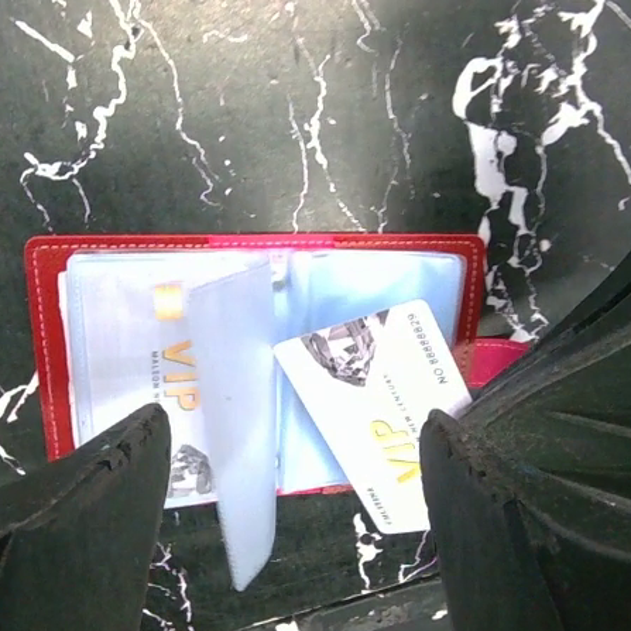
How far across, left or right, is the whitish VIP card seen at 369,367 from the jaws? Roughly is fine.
right 2 cm
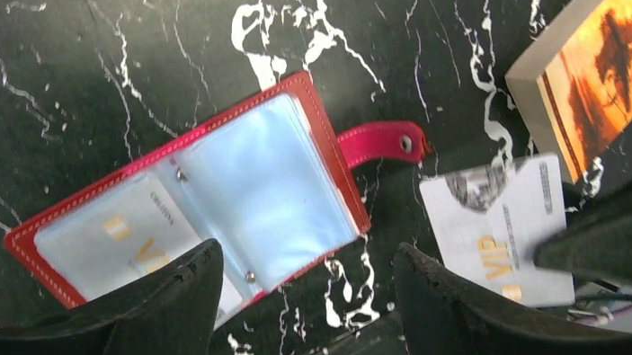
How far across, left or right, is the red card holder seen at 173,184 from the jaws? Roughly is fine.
left 6 cm
